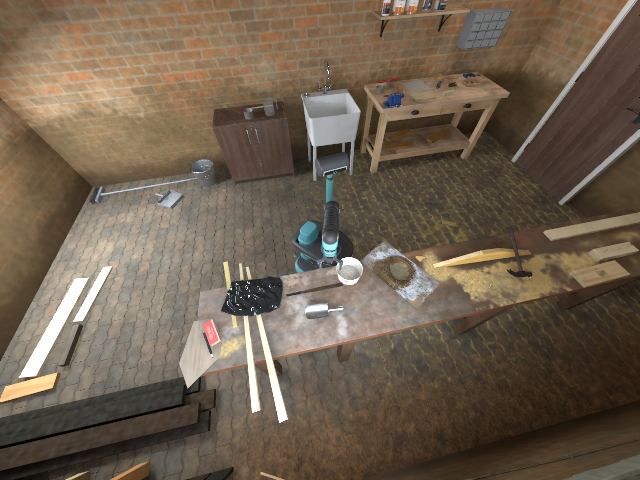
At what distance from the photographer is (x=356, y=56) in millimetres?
2621

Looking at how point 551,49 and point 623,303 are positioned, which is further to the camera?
point 551,49

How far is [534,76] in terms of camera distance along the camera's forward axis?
2.978 meters

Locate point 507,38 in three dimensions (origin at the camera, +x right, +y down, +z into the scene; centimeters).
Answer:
(219.6, -236.0, 278.2)

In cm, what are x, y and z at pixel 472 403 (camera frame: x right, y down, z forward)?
(110.6, 118.6, 172.3)

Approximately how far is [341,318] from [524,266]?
3.904 feet

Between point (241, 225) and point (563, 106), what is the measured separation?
386.2 cm

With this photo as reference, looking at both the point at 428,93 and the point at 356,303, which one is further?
the point at 428,93

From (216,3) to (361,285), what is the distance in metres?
2.706

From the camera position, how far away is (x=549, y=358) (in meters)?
1.883

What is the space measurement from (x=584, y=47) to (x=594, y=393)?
10.806ft

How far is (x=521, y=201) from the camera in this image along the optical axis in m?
2.884

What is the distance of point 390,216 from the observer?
2.789 meters

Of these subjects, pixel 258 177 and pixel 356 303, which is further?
pixel 258 177

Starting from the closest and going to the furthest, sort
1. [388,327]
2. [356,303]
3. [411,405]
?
[388,327], [356,303], [411,405]

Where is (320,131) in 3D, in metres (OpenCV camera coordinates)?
(0.005, -1.189, 2.602)

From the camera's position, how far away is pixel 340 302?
136.1 cm

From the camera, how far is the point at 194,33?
7.264ft

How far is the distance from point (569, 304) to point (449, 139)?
2.313 metres

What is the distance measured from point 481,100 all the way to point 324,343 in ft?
10.191

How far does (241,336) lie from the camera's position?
4.146 ft

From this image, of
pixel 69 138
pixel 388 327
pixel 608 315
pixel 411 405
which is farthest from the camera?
pixel 69 138

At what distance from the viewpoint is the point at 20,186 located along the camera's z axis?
92.01 inches
